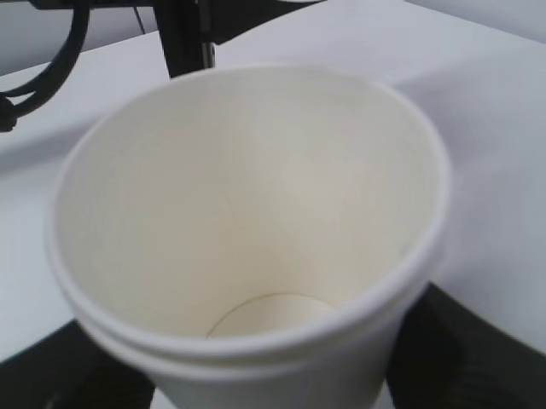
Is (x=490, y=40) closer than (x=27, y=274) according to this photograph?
No

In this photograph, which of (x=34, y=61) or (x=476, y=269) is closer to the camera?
(x=476, y=269)

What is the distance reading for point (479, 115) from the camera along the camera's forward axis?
12.42 inches

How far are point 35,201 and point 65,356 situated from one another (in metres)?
0.29

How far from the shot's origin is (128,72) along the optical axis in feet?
1.74

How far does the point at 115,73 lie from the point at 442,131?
41.1 centimetres

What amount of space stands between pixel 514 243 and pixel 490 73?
8.11 inches

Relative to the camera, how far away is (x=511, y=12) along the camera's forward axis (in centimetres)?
42.7

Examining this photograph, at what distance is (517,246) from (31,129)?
444 mm

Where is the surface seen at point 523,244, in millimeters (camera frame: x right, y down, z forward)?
(125, 28, 213)

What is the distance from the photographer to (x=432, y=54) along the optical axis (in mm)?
418

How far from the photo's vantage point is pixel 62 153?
380 mm

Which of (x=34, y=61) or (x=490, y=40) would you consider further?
(x=34, y=61)

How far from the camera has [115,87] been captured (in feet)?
1.63

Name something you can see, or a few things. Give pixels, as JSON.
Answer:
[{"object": "cup", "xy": [247, 221]}]

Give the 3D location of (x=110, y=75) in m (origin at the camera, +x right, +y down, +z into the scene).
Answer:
(-0.208, -0.144, 0.533)

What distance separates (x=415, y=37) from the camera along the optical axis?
18.05 inches

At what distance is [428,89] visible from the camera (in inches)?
14.24
